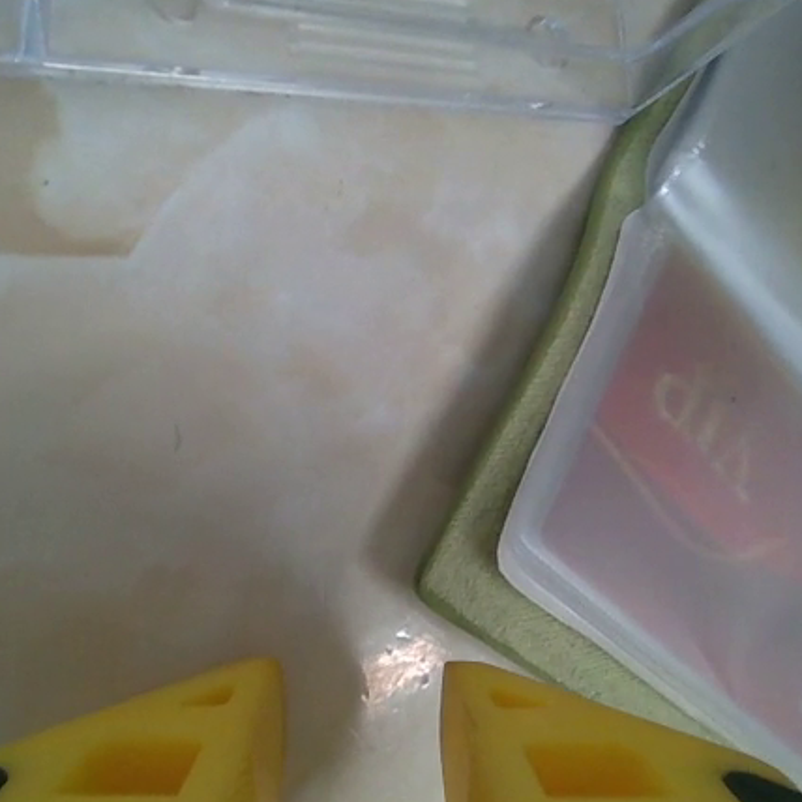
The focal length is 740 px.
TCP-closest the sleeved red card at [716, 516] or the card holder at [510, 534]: the card holder
